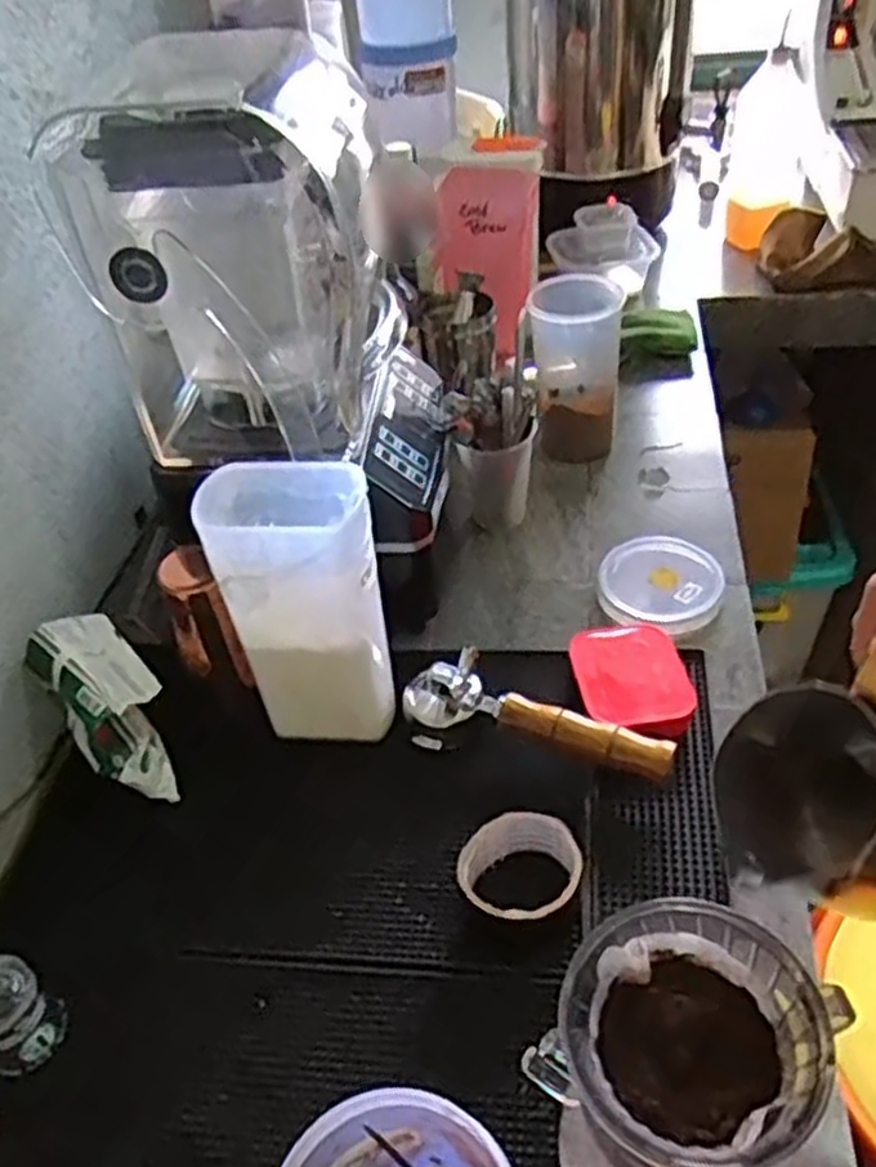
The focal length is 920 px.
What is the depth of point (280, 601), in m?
0.69
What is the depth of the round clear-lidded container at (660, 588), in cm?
89.0
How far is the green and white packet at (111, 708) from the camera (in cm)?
74.5
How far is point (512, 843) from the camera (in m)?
0.63
